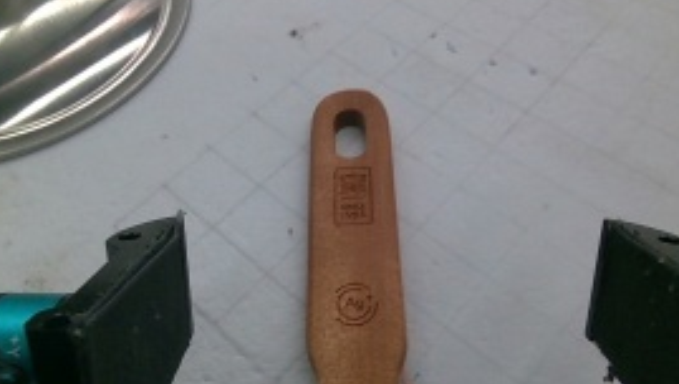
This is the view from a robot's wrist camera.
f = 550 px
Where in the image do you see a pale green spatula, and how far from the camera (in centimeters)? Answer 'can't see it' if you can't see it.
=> can't see it
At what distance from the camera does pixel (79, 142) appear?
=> 18.5 cm
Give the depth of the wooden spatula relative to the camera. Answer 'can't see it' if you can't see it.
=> 13.2 cm
